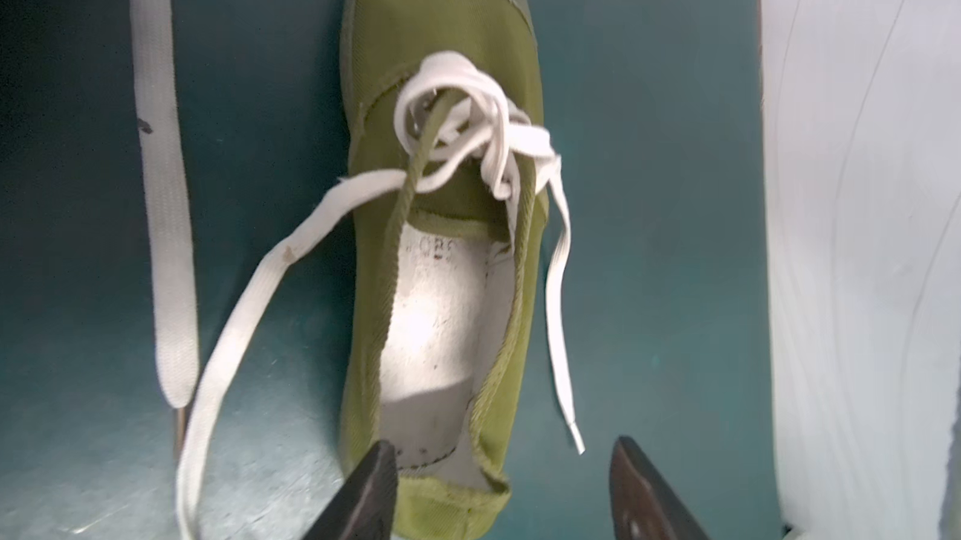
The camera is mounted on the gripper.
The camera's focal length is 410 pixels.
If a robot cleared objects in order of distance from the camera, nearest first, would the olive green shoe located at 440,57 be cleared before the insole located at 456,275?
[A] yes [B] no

A

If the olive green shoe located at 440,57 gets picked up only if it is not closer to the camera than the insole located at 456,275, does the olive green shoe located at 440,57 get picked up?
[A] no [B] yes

A

